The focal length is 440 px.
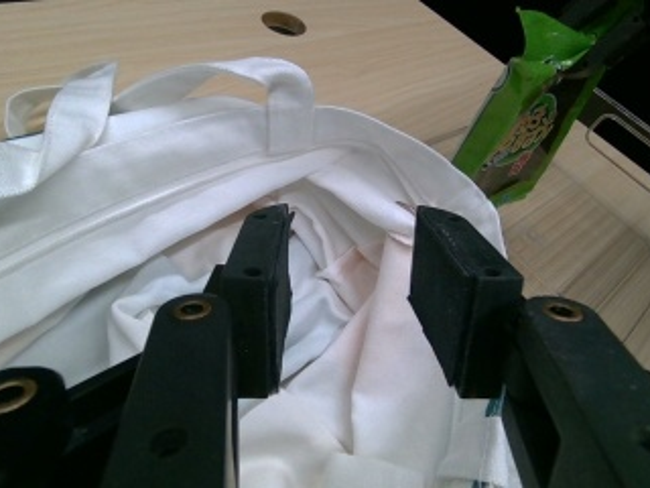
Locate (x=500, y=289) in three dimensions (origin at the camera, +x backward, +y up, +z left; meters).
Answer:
(-0.079, -0.008, -0.032)

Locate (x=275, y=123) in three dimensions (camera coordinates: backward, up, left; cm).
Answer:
(-22.7, 6.2, 2.6)

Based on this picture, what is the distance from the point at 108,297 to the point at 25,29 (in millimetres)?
277

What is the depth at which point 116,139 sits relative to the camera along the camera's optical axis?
0.664ft

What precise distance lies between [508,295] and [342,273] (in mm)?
197

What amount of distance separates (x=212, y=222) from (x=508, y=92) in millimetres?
173

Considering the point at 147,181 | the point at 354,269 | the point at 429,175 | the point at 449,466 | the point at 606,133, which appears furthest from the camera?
the point at 606,133

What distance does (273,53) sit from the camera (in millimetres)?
433

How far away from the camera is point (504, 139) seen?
0.256 m

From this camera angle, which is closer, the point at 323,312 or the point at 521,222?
the point at 323,312

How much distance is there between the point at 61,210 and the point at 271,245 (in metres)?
0.136

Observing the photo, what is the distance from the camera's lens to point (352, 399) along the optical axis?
22.6 cm

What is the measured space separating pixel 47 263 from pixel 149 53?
0.264 metres

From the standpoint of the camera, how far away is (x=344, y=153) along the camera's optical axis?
9.95 inches

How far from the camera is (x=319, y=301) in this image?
258mm

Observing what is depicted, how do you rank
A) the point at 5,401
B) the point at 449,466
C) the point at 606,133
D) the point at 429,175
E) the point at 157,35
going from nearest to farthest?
1. the point at 5,401
2. the point at 449,466
3. the point at 429,175
4. the point at 157,35
5. the point at 606,133

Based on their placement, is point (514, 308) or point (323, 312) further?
point (323, 312)

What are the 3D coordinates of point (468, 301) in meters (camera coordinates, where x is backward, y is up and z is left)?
(-0.081, -0.011, -0.026)

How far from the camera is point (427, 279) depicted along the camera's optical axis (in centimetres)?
10.2

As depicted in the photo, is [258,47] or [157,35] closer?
[157,35]

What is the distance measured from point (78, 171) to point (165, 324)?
14.5 cm

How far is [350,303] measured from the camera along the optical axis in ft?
0.879

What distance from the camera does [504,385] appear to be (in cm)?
8.3
